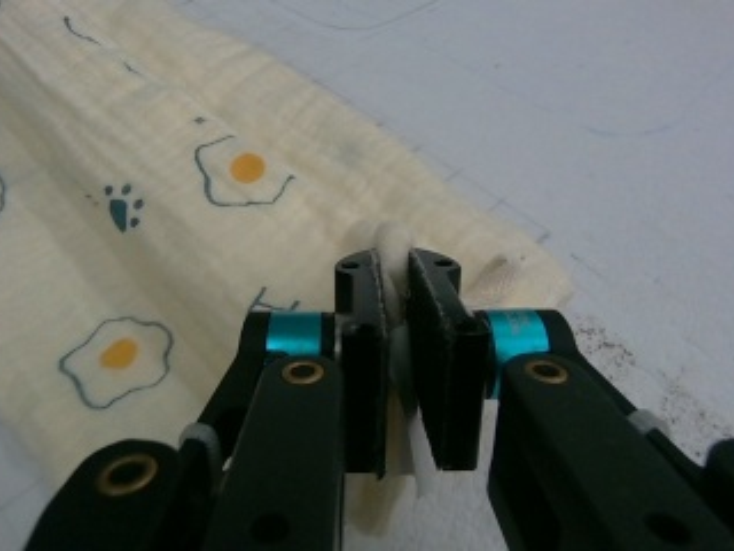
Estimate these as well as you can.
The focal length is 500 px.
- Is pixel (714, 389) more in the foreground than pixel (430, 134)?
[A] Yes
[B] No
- A
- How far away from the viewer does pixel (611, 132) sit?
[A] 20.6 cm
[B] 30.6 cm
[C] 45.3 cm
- A
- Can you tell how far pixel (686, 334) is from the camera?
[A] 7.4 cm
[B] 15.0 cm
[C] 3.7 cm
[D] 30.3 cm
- B
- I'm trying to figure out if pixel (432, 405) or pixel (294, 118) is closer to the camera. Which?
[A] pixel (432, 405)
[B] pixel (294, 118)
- A
